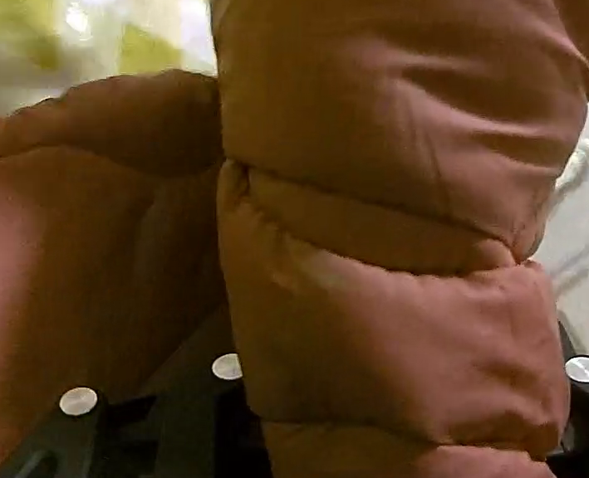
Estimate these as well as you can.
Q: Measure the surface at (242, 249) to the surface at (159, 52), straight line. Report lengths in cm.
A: Approx. 28.2 centimeters.
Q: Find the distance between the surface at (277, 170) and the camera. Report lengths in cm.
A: Approx. 6.3 centimeters.
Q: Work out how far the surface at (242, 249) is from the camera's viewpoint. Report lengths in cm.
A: Approx. 6.5 centimeters.
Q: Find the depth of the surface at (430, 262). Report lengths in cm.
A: Approx. 5.7 centimeters.
